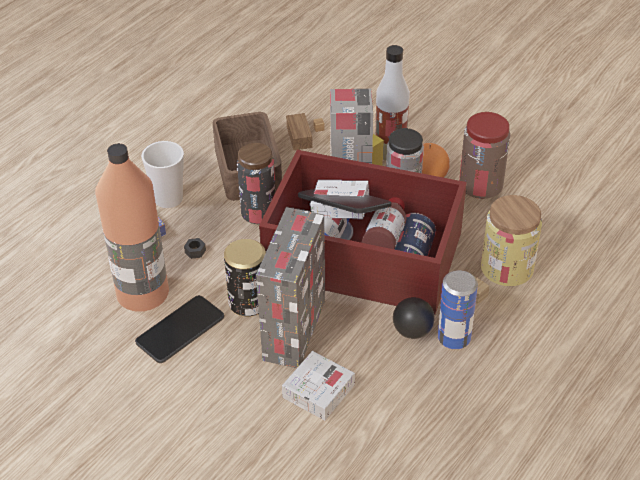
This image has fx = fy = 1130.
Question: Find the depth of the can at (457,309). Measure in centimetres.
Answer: 173 centimetres

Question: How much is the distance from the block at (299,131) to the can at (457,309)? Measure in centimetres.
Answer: 58 centimetres

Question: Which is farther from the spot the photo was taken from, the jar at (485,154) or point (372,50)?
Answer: Point (372,50)

